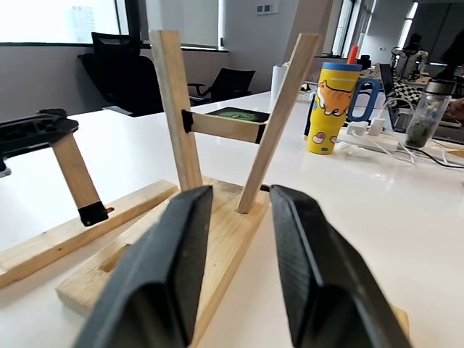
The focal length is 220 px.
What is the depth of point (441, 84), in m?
0.548
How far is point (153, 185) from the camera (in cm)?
36.0
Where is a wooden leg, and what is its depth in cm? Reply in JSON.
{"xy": [307, 45], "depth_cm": 21.1}
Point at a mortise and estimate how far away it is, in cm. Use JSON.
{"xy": [106, 266], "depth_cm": 22.1}
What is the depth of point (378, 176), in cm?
47.3
